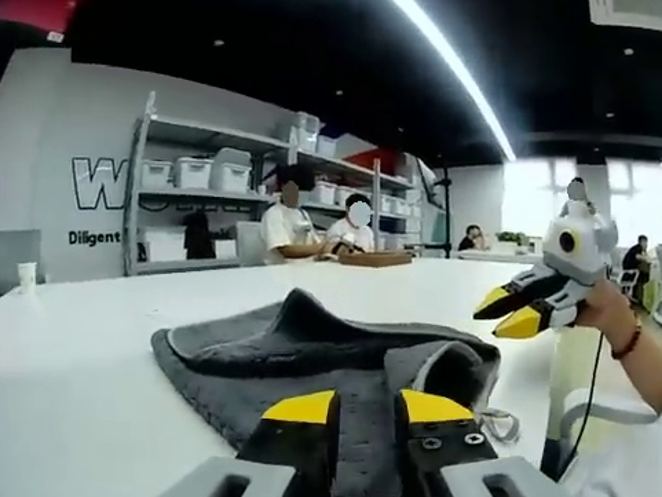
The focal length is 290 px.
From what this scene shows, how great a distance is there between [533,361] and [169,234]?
8.252 ft

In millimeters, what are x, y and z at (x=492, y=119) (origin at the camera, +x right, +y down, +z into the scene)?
(2116, -1795, 3226)

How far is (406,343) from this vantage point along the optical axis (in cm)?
26.2

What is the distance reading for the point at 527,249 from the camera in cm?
302.8

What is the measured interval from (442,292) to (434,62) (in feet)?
9.55

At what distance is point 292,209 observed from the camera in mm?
1912

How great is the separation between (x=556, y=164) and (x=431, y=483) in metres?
6.43

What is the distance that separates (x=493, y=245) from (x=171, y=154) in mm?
3760

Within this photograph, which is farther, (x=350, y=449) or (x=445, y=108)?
(x=445, y=108)

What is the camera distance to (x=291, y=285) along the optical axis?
846mm

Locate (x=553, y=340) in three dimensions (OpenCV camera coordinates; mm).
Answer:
(322, 132, 317)

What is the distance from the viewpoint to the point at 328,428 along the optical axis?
80 mm

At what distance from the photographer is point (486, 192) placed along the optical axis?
5.30 m

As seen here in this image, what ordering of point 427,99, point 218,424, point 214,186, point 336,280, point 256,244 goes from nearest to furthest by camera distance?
point 218,424
point 336,280
point 256,244
point 214,186
point 427,99

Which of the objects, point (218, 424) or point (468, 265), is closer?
point (218, 424)

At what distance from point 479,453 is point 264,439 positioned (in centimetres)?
6.2

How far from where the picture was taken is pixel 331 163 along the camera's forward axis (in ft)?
11.24

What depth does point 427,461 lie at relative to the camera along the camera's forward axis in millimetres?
59

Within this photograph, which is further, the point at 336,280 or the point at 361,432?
the point at 336,280

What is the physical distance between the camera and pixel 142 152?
5.692ft

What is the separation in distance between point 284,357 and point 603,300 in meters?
0.38

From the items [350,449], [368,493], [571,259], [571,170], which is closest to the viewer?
[368,493]

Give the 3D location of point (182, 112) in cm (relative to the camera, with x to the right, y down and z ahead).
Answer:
(-156.2, -140.7, 249.6)
